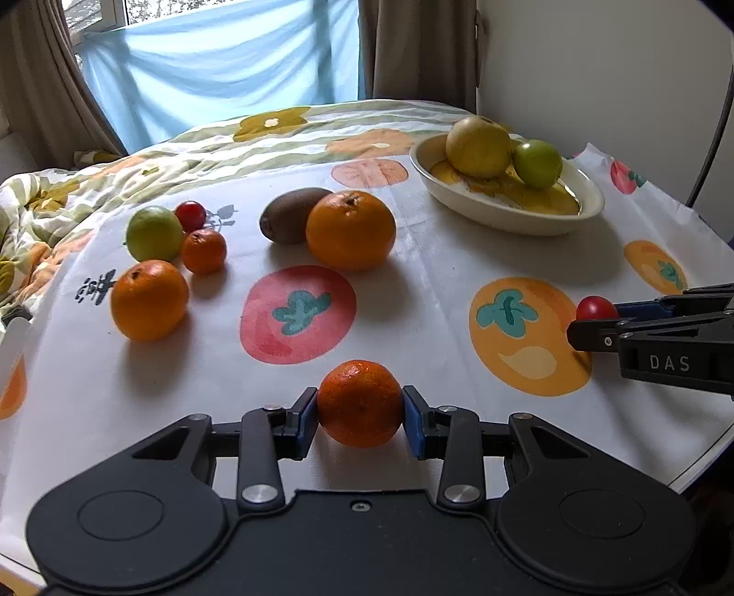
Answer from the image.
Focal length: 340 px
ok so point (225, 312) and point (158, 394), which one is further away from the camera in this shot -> Point (225, 312)
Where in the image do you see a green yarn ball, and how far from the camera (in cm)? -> I can't find the green yarn ball in this picture.
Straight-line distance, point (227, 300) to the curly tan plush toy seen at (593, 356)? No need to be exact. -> No curly tan plush toy in view, so I can't say.
